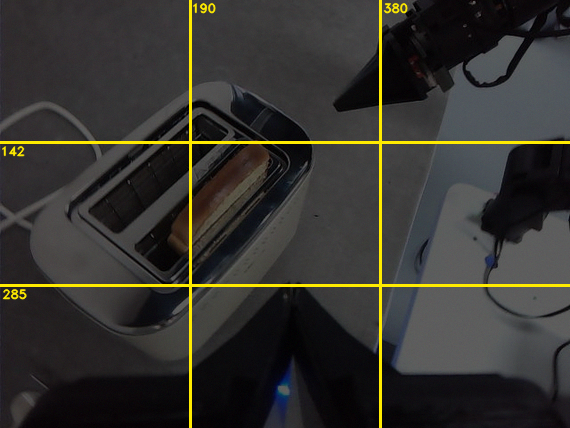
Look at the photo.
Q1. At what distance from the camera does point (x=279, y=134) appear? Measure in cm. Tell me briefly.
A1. Point (x=279, y=134) lies at roughly 38.7 centimeters from the camera.

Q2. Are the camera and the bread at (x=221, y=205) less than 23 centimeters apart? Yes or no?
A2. No

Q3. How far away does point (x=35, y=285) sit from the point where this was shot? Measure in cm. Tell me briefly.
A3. The distance from the camera to point (x=35, y=285) is 48.4 centimeters.

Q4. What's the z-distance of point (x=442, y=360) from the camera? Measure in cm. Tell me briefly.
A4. Point (x=442, y=360) is at a depth of 49.0 centimeters.

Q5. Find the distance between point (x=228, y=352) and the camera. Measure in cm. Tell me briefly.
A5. The depth of point (x=228, y=352) is 8.7 centimeters.

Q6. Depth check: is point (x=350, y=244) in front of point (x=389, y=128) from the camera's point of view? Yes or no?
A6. Yes

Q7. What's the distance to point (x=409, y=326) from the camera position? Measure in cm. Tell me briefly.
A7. The depth of point (x=409, y=326) is 50.4 centimeters.

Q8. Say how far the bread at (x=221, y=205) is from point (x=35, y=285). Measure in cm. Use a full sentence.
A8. In the real scene, the bread at (x=221, y=205) and point (x=35, y=285) are separated by 30.6 centimeters, point to point.

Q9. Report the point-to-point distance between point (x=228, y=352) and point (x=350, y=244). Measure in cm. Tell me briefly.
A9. Point (x=228, y=352) and point (x=350, y=244) sit about 46.7 centimeters from each other.

